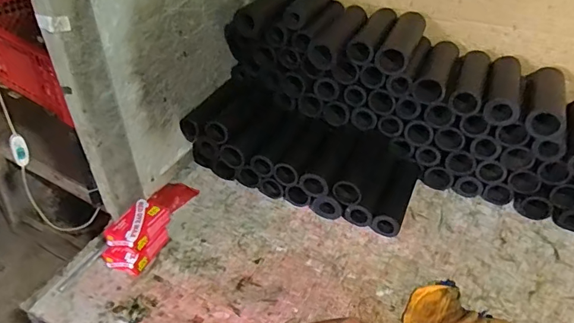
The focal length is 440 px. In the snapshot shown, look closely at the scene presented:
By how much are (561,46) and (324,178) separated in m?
0.509

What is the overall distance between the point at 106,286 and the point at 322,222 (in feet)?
1.267

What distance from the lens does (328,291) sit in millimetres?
702

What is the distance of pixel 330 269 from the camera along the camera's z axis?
0.733 m

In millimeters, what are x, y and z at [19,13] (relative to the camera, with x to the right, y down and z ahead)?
(-582, -321, 949)

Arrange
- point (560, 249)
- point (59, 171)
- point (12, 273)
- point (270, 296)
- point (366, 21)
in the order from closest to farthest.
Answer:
1. point (270, 296)
2. point (560, 249)
3. point (366, 21)
4. point (59, 171)
5. point (12, 273)

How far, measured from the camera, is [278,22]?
845 millimetres

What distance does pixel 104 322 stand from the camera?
2.108ft

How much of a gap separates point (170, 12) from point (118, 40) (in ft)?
0.444

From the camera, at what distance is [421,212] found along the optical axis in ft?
2.762

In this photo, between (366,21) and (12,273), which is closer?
(366,21)

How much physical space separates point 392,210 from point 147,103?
0.479 m

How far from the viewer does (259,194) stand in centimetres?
88.6

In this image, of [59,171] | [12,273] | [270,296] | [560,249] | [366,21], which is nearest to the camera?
[270,296]

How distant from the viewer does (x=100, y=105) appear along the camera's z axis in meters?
0.653

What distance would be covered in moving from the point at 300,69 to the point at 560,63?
0.496m

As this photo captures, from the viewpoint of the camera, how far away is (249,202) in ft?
2.839

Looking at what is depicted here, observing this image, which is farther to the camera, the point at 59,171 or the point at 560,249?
the point at 59,171

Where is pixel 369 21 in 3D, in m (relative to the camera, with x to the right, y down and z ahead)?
(0.165, -0.281, 0.875)

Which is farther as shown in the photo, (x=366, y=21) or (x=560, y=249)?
(x=366, y=21)

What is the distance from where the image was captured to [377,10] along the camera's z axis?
935 mm

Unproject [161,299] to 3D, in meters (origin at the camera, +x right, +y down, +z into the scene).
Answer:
(-0.193, 0.214, 0.675)

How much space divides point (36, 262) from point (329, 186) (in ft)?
3.389
